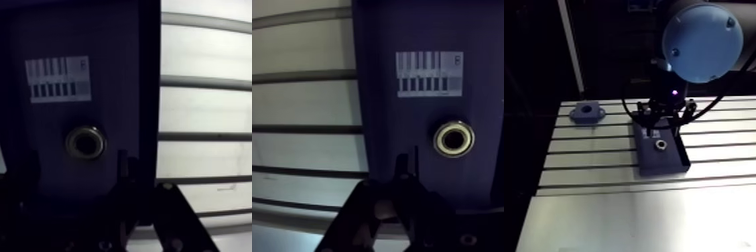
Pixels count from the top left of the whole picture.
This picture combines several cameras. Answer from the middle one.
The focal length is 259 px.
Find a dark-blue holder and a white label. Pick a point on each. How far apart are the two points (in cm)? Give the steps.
Dark-blue holder: at (494, 80), depth ≈ 19.4 cm
White label: at (429, 74), depth ≈ 19.2 cm
Difference in the image plane ≈ 5.1 cm
Depth difference = 19.4 - 19.2 = 0.2 cm
Total distance = √(difference in the image plane² + depth difference²) = √(5.1² + 0.2²) = 5.1 cm
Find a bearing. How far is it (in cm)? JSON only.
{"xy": [454, 139], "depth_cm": 21.1}
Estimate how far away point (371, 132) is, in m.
0.199
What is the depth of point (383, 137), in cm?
21.4
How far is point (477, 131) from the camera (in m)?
0.215
